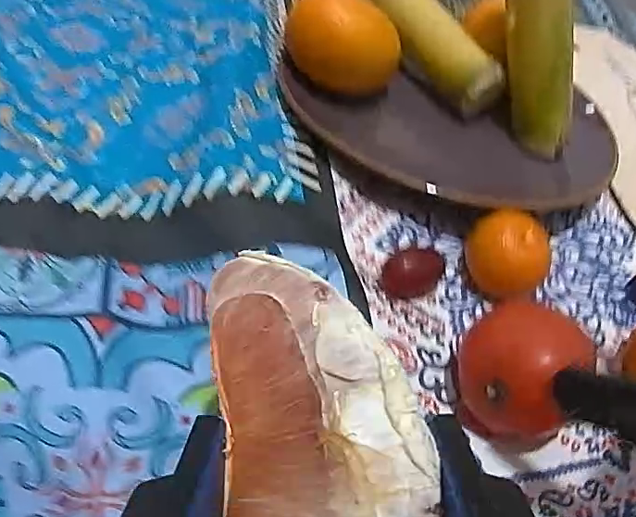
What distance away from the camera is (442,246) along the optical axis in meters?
0.249

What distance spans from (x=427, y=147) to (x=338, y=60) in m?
0.063

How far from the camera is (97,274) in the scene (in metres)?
0.205

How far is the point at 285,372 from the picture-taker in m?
0.115

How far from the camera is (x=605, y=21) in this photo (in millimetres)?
503

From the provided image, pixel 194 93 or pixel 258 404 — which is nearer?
pixel 258 404

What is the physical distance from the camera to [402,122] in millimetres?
297

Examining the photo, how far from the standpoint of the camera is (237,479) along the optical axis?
0.108 metres

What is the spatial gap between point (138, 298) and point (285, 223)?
0.218 feet

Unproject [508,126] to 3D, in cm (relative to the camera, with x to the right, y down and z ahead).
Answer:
(10.9, -7.7, 30.9)

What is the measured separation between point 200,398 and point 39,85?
0.591 ft

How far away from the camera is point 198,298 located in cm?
20.8

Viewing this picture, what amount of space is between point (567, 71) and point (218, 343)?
241mm

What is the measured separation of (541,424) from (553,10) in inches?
8.19

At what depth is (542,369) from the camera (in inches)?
6.68

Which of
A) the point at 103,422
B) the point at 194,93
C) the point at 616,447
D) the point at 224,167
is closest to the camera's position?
the point at 103,422

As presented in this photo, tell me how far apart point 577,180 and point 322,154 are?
0.133 m

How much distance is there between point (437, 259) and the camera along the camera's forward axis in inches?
8.90

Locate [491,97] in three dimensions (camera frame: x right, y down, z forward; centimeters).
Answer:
(9.6, -9.0, 29.9)

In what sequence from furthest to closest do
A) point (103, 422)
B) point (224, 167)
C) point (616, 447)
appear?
point (224, 167)
point (616, 447)
point (103, 422)

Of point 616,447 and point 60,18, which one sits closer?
point 616,447

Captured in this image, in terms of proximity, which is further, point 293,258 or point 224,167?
point 224,167

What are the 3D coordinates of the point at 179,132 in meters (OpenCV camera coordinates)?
(-0.066, -0.061, 0.263)
